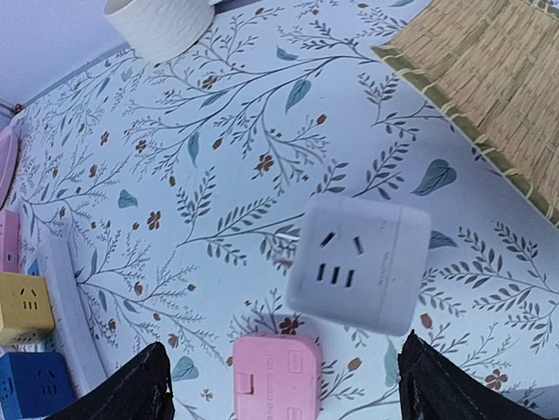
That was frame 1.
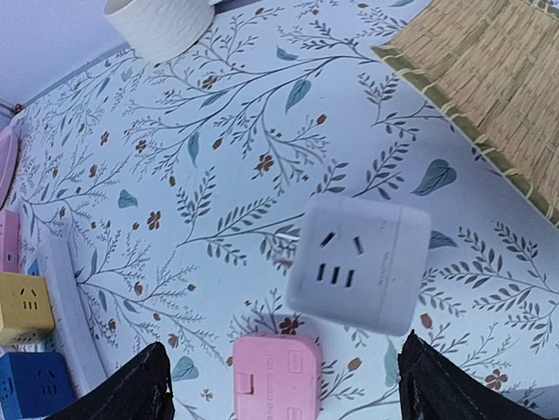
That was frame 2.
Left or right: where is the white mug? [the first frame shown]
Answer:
left
